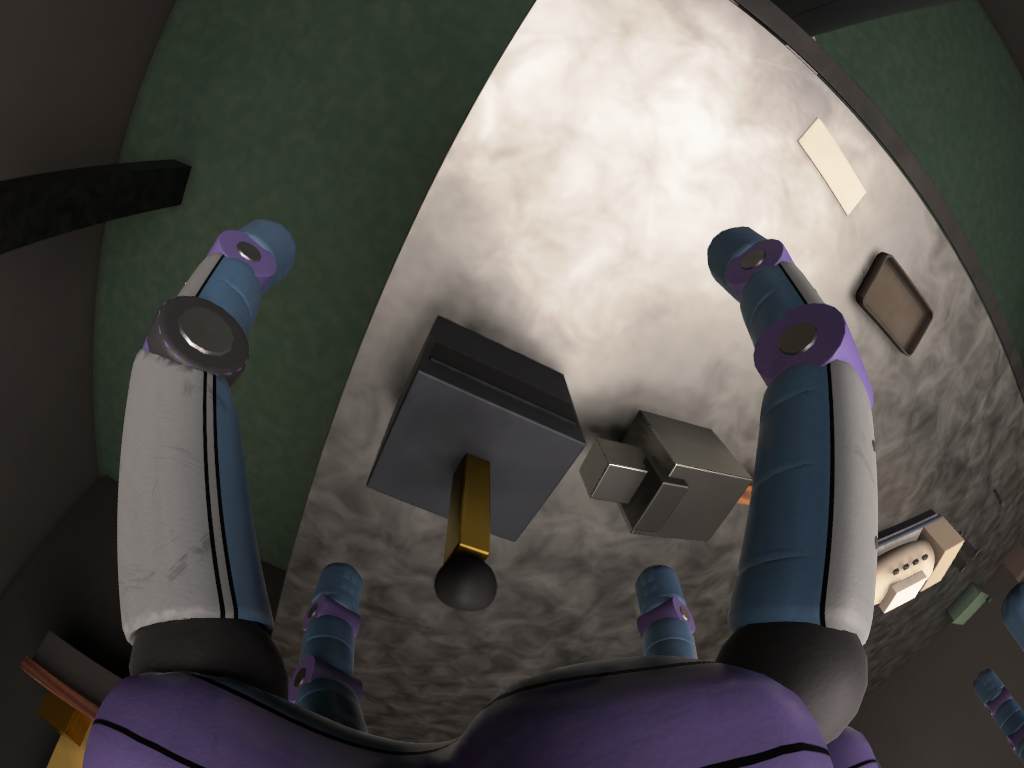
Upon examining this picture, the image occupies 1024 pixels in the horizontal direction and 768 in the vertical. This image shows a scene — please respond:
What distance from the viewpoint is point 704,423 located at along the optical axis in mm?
458

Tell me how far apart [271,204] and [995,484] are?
192.4 centimetres

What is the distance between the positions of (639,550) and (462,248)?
42.1cm

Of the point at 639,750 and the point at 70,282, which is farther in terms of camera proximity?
the point at 70,282

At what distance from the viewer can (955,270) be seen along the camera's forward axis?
1.247ft

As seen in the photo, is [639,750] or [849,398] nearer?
[639,750]

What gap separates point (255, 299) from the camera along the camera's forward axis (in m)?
0.099

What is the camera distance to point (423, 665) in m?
0.652

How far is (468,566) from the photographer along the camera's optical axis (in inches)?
8.66

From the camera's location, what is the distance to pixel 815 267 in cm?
38.3

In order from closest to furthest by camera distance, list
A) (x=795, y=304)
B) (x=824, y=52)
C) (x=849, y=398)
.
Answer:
1. (x=849, y=398)
2. (x=795, y=304)
3. (x=824, y=52)

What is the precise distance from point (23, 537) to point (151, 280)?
3.675 ft

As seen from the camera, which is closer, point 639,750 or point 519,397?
point 639,750

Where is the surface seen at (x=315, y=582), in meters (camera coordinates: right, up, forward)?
(-0.274, -0.277, 0.552)

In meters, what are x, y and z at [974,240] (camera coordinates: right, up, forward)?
(1.884, 0.585, 1.091)

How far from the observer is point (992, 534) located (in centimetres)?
68.1

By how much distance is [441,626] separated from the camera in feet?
1.959

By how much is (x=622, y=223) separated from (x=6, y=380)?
1.626 meters

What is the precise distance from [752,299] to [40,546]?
221.6cm

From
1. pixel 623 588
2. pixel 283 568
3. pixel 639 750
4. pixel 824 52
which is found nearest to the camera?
pixel 639 750

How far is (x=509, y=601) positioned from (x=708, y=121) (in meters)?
0.607

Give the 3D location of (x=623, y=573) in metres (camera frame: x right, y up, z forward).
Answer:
(0.149, -0.252, 0.557)

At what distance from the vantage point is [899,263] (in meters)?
0.379
